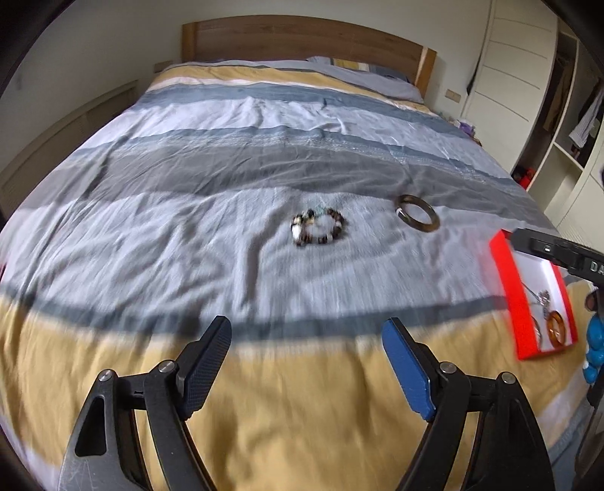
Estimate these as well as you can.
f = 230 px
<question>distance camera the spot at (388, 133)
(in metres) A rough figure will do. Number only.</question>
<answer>0.57</answer>
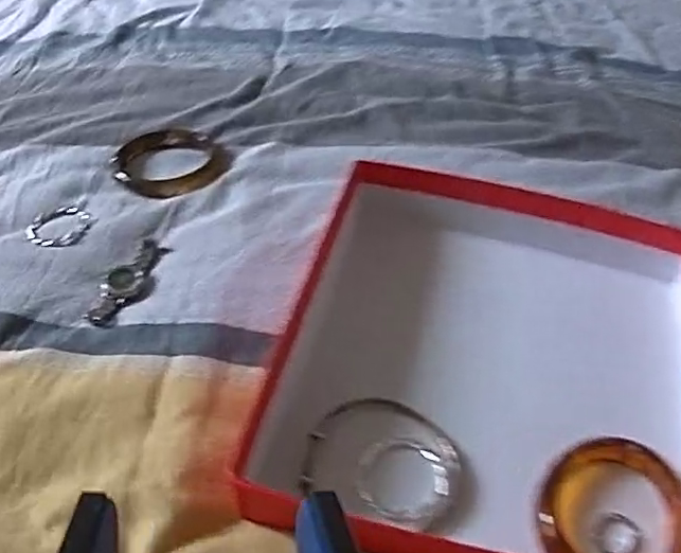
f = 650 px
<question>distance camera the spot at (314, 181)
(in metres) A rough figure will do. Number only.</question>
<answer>0.43</answer>
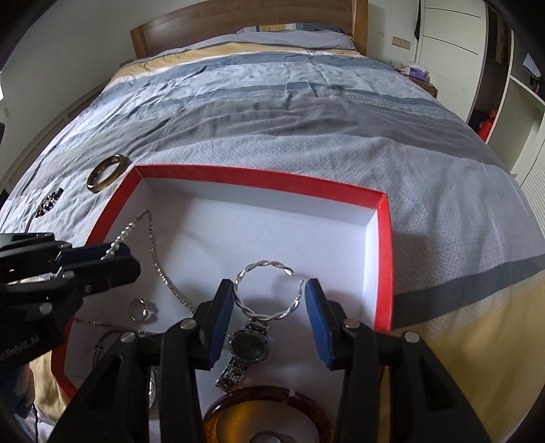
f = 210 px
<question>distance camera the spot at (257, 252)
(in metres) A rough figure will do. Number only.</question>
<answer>0.14</answer>
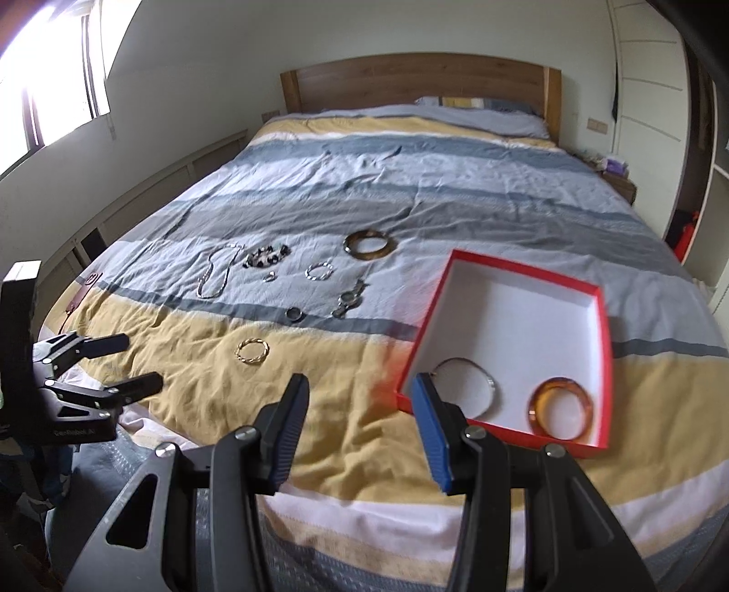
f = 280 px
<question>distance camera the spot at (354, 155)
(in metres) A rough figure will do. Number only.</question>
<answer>0.89</answer>
